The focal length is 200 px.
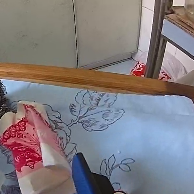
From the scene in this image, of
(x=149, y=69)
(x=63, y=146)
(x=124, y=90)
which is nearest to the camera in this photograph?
(x=63, y=146)

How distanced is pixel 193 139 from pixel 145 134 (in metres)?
0.051

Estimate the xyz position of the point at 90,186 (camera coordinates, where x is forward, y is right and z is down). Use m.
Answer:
(0.088, -0.001, 0.041)

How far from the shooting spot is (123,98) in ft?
0.751

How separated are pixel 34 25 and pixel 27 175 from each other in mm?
701

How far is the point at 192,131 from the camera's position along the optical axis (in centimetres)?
18.2

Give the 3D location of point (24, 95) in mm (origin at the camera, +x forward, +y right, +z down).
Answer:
(229, -85, -2)

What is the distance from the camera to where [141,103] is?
0.220 m

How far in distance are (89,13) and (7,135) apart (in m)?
0.769

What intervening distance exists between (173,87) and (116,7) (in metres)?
0.744

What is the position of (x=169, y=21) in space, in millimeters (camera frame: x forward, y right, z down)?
(364, 151, -144)

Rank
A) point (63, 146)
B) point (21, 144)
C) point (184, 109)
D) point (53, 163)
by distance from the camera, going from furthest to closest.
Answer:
1. point (184, 109)
2. point (63, 146)
3. point (21, 144)
4. point (53, 163)

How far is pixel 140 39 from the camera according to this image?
1.067m

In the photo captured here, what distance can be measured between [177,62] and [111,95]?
29.10 inches

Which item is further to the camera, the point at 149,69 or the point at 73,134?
the point at 149,69

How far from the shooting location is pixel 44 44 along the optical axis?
799mm

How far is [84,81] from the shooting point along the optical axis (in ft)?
0.815

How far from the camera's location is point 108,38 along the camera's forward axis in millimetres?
963

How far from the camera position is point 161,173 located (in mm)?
163

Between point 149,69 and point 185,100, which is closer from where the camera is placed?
point 185,100

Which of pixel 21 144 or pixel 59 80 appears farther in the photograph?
pixel 59 80

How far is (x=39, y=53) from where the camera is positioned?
2.671 ft

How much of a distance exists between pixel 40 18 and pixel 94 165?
0.686 meters
